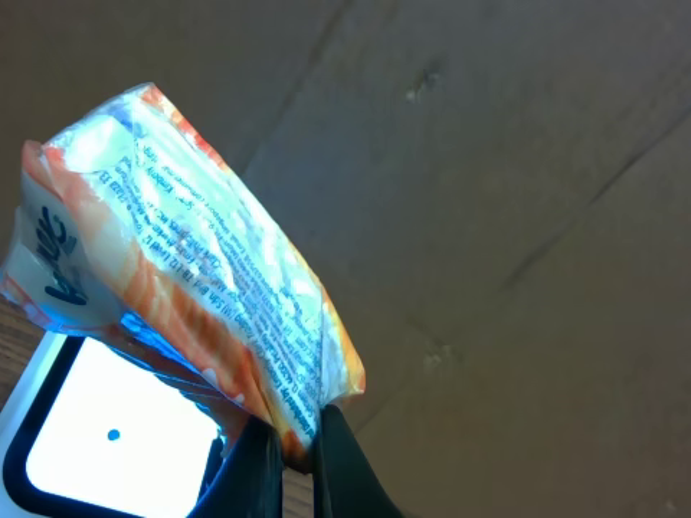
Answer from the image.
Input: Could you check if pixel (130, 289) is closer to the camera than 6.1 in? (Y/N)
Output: Y.
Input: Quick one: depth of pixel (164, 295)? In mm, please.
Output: 73 mm.
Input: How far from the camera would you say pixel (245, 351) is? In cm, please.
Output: 7.7 cm.
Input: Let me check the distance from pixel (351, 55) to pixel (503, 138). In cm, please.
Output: 7.8 cm.
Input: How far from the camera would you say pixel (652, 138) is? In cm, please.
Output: 21.4 cm.
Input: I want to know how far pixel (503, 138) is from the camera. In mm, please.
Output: 217 mm.
